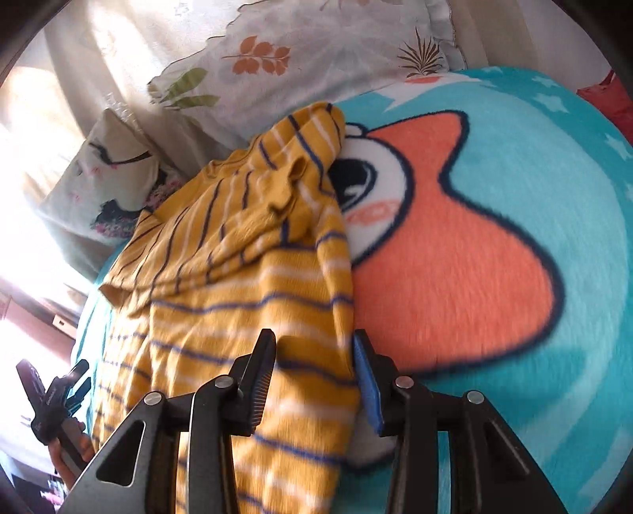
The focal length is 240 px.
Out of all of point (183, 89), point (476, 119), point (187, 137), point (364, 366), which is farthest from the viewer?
point (187, 137)

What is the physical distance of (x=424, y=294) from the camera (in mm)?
120

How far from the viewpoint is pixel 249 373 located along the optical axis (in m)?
0.080

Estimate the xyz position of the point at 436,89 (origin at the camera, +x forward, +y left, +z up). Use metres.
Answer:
(0.215, -0.159, 0.235)

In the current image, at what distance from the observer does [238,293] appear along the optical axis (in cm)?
17.7

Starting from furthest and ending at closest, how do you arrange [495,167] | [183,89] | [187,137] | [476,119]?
[187,137], [183,89], [476,119], [495,167]

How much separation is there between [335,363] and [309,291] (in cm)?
4.5

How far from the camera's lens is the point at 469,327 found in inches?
3.89

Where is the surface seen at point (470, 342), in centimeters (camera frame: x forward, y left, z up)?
(9.5, -7.6, -3.4)

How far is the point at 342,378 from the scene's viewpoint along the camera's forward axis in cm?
11.1

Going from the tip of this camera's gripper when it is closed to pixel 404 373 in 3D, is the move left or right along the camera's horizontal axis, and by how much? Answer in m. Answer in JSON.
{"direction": "right", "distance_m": 0.043}

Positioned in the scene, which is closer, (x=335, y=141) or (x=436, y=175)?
(x=436, y=175)

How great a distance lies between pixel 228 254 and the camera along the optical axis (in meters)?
0.182

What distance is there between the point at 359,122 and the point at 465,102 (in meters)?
0.133

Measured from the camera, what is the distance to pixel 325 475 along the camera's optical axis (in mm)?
80

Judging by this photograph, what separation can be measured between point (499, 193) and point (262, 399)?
0.181 metres

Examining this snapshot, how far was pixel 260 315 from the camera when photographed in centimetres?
15.3

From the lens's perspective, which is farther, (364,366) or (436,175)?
(436,175)

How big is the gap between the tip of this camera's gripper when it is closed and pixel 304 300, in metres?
0.023

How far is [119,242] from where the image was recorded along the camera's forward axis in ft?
1.631

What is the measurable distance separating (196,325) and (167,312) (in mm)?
47

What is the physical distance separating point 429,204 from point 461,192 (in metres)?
0.026

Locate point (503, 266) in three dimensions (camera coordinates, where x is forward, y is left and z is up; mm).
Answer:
(103, -104, 3)

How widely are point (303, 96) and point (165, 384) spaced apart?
1.299 feet

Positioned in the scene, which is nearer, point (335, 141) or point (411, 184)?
point (411, 184)

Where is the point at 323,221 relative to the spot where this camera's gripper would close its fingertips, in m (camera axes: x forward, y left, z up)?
(0.035, -0.006, 0.071)

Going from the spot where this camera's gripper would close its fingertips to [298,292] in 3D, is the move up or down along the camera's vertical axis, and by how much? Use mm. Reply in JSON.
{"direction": "up", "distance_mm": 24}
